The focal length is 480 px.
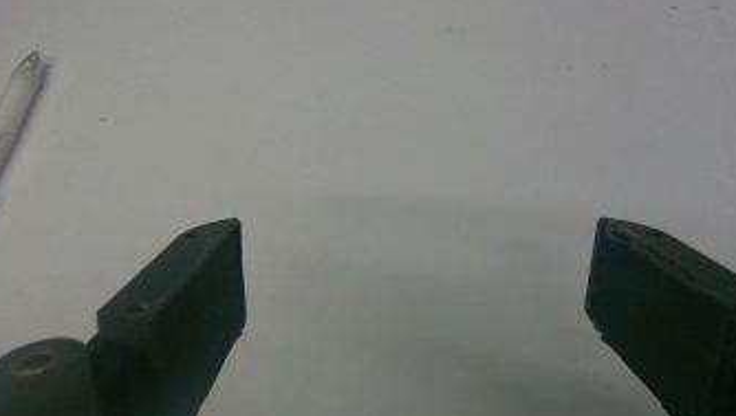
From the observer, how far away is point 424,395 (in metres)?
0.13

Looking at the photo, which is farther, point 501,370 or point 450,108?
point 450,108

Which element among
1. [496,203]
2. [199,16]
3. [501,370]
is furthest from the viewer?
[199,16]

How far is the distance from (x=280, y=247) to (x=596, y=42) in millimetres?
143

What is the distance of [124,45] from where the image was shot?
0.24 metres

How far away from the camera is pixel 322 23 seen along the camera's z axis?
0.22 metres

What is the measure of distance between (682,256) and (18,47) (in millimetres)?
319

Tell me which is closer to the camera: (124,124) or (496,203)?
(496,203)

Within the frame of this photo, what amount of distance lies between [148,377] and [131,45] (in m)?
0.22

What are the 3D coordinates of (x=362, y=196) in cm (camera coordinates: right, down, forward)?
(-0.2, -0.4, 16.7)

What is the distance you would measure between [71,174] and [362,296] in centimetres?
13.8

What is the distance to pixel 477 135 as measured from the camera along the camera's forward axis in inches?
6.78

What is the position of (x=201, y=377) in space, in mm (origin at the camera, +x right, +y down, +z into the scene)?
(-27, 28, 78)

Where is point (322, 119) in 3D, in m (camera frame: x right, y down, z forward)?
(-0.018, -0.035, 0.190)

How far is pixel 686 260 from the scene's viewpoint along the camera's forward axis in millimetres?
77

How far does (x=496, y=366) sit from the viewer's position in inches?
5.09

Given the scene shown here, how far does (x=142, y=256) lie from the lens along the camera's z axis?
0.17 m

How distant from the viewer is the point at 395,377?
0.13m

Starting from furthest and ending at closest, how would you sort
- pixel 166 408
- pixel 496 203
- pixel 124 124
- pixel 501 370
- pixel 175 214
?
pixel 124 124, pixel 175 214, pixel 496 203, pixel 501 370, pixel 166 408

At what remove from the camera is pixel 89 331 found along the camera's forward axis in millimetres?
157

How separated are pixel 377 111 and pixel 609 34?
0.10 m

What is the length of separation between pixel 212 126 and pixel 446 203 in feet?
0.34

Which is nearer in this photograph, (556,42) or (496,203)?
(496,203)
